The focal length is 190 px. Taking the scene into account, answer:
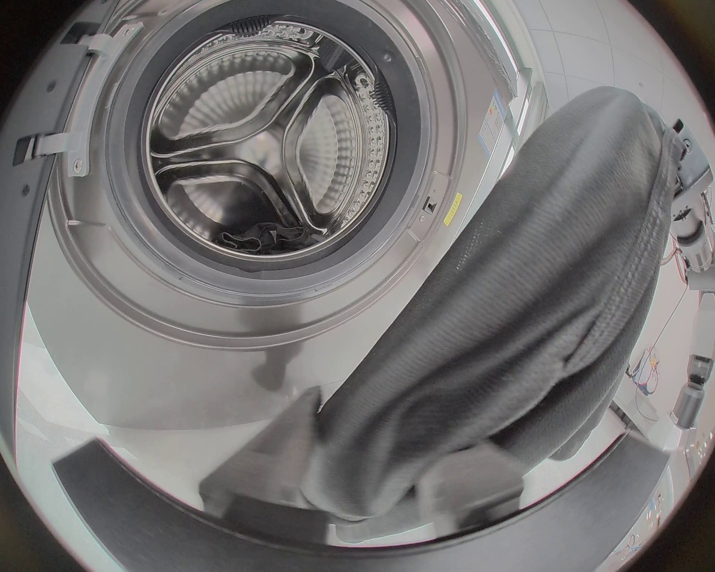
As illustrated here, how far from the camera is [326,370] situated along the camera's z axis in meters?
0.318

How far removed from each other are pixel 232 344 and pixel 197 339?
40 millimetres

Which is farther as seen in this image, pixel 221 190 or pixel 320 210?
pixel 320 210

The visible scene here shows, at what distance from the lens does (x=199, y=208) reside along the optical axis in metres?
0.325

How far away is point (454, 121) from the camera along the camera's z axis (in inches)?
7.58

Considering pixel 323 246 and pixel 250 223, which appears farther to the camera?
pixel 250 223

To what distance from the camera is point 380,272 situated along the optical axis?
27.6 cm

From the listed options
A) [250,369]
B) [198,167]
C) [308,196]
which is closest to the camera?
[250,369]

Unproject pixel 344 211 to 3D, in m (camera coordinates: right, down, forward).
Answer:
(-0.037, -0.200, 0.503)

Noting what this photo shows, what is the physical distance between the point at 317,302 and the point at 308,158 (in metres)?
0.350

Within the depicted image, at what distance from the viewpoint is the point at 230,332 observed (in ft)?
0.643

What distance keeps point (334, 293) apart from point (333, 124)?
41.5 cm

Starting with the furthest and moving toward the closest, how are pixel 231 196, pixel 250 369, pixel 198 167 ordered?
pixel 231 196 → pixel 198 167 → pixel 250 369

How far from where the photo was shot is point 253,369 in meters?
0.230

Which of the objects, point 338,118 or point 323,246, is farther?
point 338,118

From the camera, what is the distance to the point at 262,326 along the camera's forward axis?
0.712 feet

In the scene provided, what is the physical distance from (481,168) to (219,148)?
47.8 centimetres

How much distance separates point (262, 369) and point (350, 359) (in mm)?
158

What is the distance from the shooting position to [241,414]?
0.261 metres

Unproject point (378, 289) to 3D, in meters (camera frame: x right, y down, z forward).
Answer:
(0.031, 0.006, 0.289)

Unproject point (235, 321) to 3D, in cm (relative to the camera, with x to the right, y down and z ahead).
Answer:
(-13.8, 4.1, 19.5)

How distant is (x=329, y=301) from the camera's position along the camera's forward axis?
25.5cm

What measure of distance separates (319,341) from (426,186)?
26.2 cm
